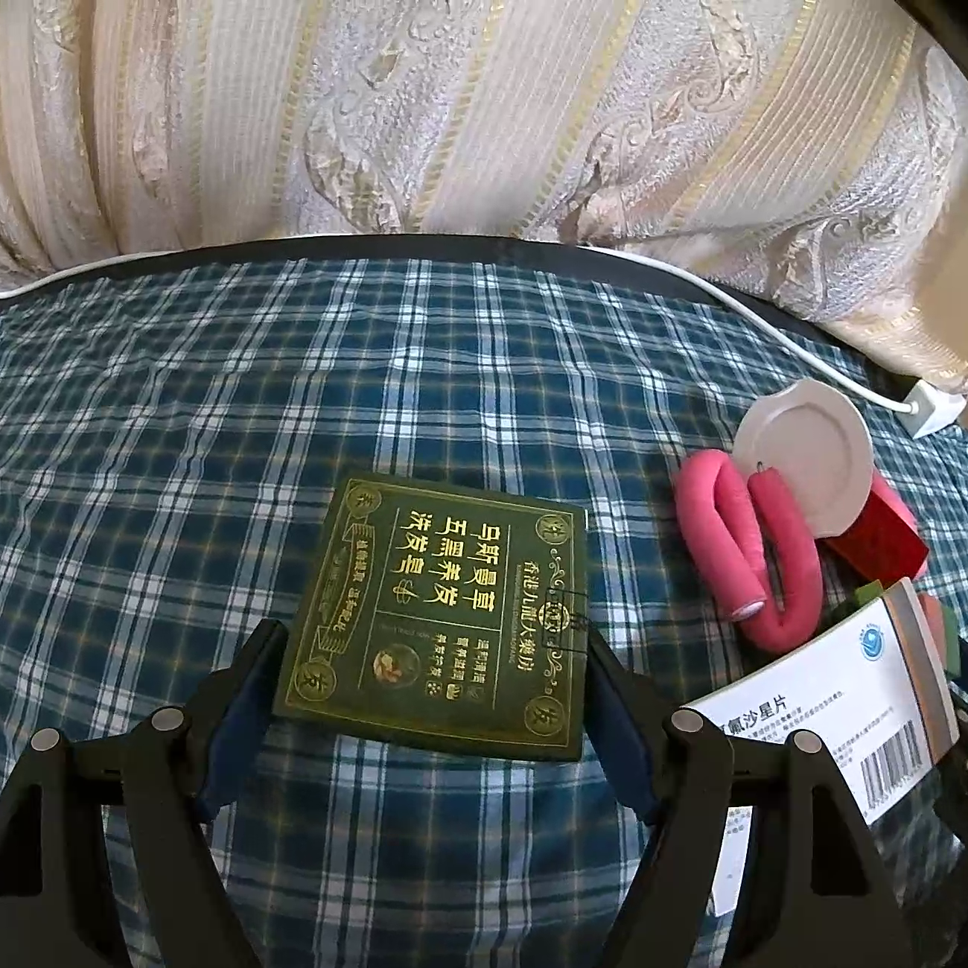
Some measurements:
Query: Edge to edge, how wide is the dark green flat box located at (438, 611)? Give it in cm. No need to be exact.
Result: 6
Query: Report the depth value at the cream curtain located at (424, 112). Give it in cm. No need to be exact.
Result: 20
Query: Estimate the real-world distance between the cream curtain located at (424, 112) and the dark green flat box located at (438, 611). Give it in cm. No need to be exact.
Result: 27
